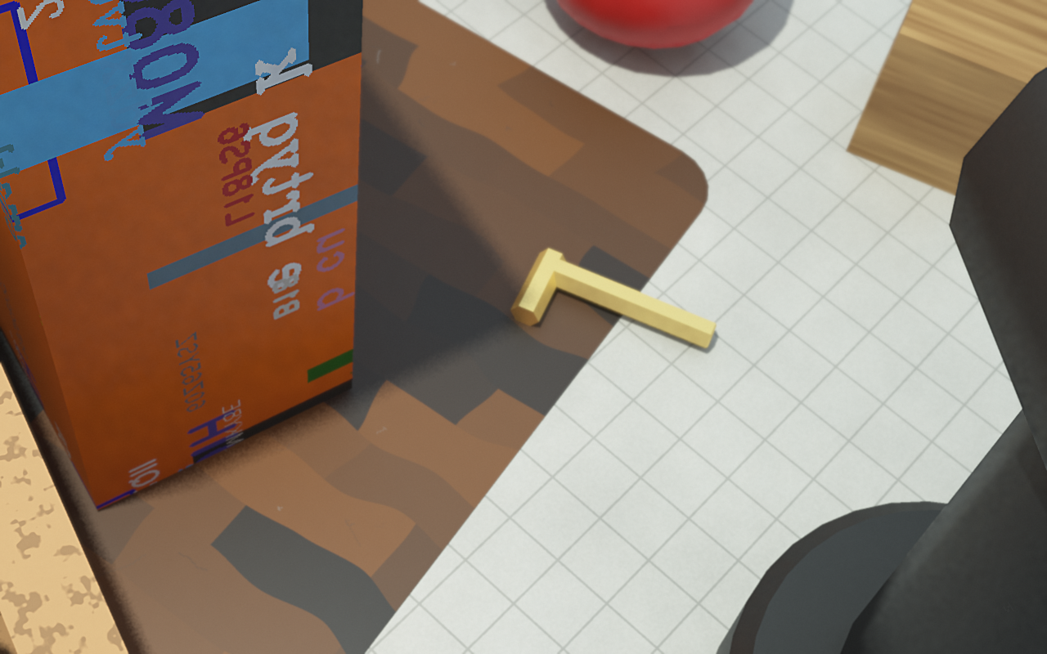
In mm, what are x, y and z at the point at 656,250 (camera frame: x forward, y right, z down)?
(396, 35, -20)

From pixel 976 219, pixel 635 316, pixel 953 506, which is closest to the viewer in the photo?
pixel 976 219

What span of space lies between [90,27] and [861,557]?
0.613 feet

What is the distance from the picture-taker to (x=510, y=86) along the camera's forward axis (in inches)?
16.56

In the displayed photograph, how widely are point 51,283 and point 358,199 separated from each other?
13.6 cm

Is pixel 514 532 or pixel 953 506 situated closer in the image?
pixel 953 506

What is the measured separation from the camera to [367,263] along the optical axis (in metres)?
0.384

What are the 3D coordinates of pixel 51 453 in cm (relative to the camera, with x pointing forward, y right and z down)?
(34.7, -10.7, 2.9)

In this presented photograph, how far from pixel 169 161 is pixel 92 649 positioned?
0.298ft

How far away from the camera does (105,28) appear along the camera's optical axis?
0.226m

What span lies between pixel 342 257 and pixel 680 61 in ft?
0.514

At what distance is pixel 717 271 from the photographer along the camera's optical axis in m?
0.395

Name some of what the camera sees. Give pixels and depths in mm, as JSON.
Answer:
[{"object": "block", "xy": [948, 83], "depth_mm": 388}]

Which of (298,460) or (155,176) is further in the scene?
(298,460)

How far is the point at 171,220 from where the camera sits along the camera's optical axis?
0.272 m

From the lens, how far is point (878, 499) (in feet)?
1.195

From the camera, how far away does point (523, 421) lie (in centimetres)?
36.5

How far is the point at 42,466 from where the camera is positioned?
0.215 meters
